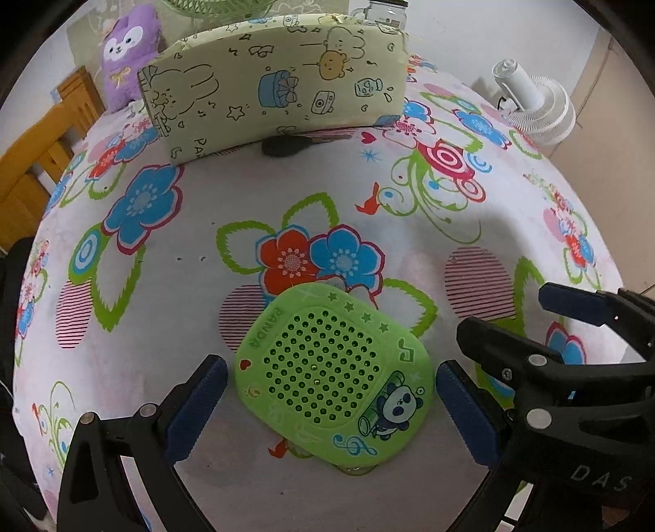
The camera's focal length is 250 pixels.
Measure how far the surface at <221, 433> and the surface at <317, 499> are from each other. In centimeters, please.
6

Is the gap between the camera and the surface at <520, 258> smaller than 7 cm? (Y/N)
N.

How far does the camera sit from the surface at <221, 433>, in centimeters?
10

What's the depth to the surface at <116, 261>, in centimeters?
13

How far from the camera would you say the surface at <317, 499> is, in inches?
3

